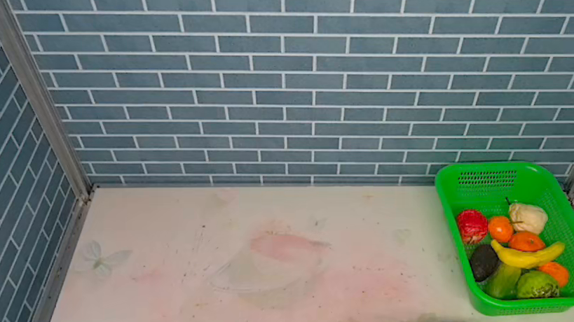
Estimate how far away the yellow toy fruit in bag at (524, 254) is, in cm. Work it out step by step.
Edge pixels: (494, 253), (555, 256)
Real size: about 12.4 cm
Apparent size = sqrt((555 - 494)^2 + (256 - 253)^2) = 61 px
Focal length: about 520 px
Depth = focal length * real size / apparent size = 520 * 12.4 / 61 = 105.7 cm
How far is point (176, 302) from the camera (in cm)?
104.2
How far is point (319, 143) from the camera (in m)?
1.184
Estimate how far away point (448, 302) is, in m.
1.047
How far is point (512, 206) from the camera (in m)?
1.133
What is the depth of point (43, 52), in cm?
101.0
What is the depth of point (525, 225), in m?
1.112
